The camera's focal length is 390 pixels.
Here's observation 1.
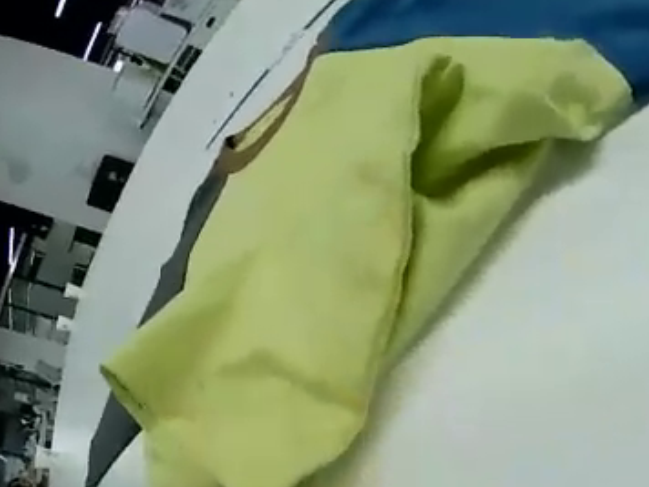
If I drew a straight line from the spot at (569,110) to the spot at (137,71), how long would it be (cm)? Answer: 265.1 cm
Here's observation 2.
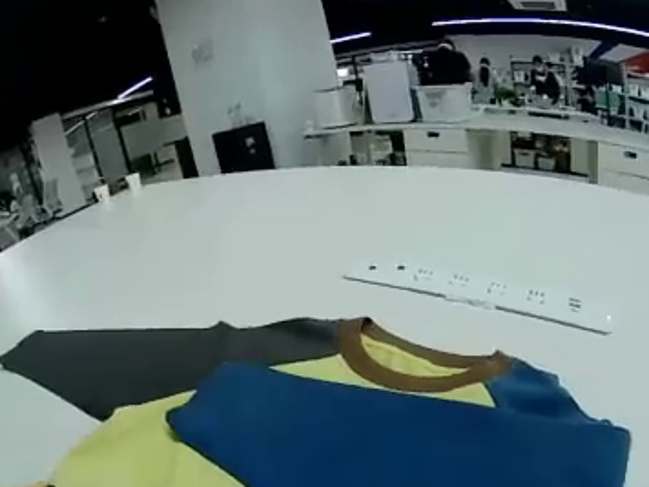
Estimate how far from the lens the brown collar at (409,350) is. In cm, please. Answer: 28.3 cm
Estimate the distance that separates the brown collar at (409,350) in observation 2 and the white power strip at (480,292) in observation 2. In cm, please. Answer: 12.0 cm
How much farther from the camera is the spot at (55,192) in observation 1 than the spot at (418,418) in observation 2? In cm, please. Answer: 234.5 cm
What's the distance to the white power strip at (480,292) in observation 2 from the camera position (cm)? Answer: 35.6 cm
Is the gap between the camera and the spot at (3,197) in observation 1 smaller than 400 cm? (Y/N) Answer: Y
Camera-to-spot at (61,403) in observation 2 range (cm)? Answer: 26.8 cm
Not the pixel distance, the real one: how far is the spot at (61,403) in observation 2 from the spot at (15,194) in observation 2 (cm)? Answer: 578.6 cm
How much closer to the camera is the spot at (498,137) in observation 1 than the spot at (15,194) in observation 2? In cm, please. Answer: 410.7 cm
